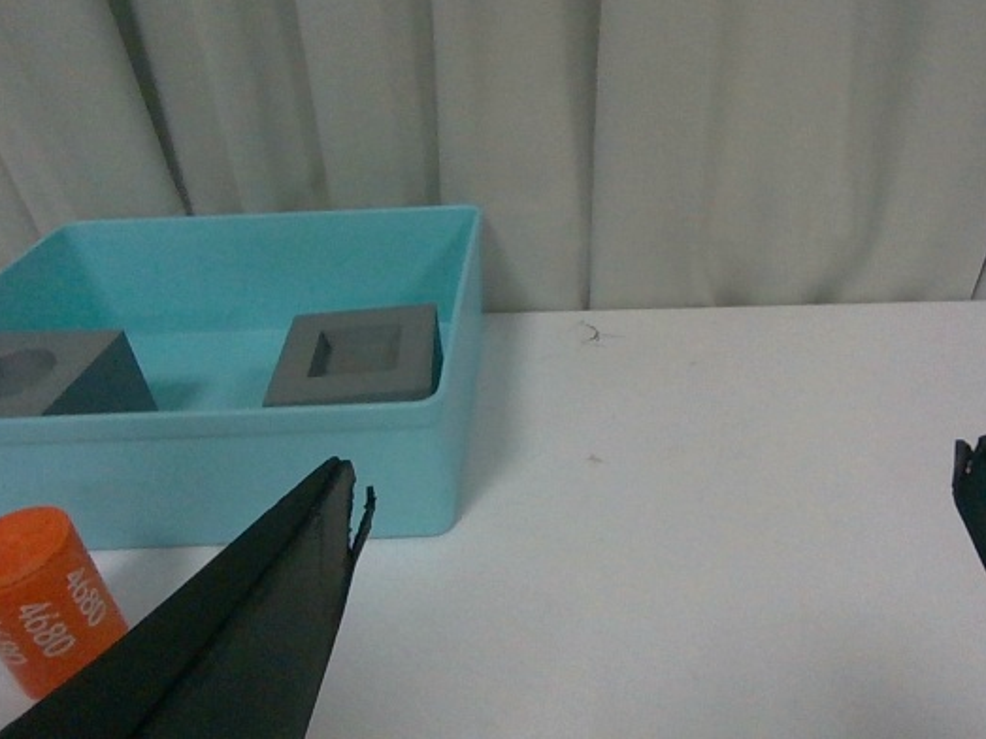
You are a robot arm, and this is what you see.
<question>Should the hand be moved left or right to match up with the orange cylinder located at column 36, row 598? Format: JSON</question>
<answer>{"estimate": "left"}</answer>
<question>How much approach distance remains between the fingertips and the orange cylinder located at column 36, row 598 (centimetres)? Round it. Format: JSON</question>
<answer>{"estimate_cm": 13}</answer>
